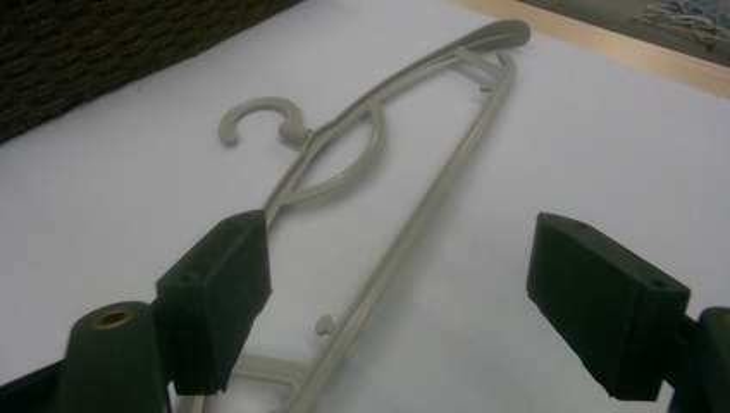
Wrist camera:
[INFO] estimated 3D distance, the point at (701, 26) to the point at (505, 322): 199.8 cm.
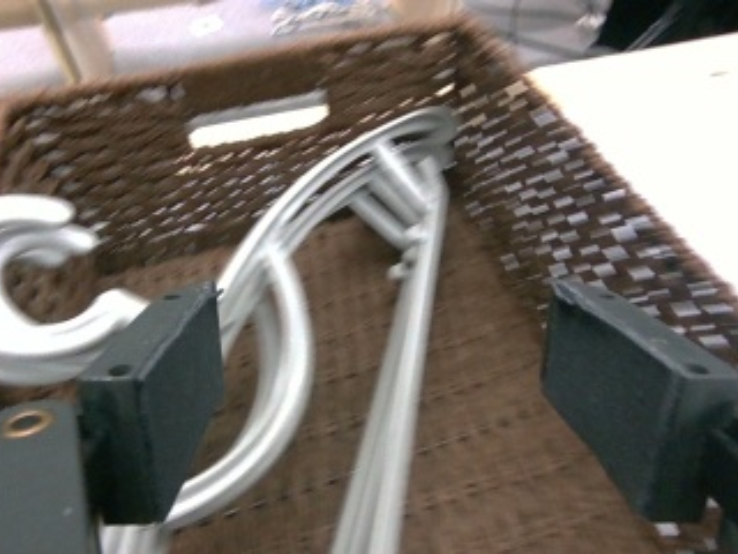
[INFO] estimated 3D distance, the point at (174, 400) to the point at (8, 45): 228.1 cm.
